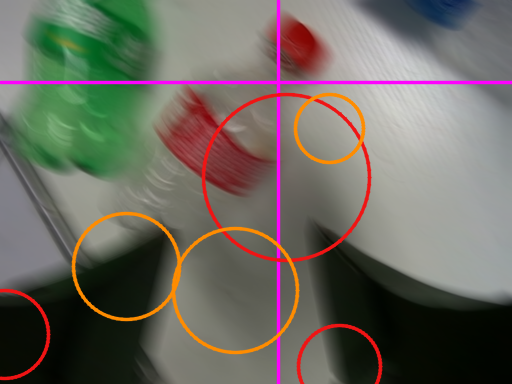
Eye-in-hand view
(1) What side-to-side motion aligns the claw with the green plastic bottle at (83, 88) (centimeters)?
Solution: 9.2 left
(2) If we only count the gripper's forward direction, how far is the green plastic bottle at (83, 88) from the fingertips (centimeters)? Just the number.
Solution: 7.7
